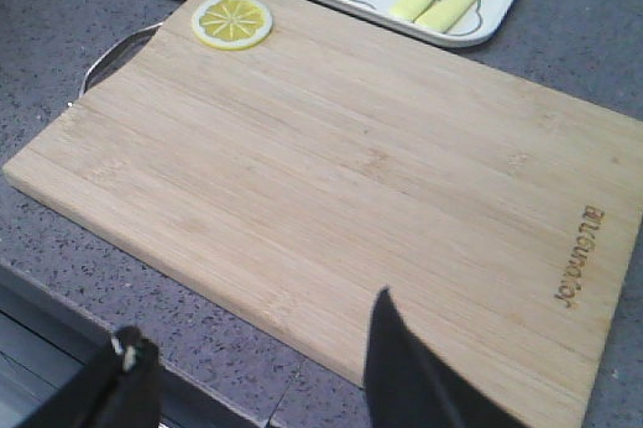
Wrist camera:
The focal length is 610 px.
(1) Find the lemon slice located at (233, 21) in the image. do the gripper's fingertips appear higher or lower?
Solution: lower
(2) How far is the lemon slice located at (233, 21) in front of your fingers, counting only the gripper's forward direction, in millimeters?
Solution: 353 millimeters
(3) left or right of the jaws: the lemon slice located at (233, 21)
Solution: left
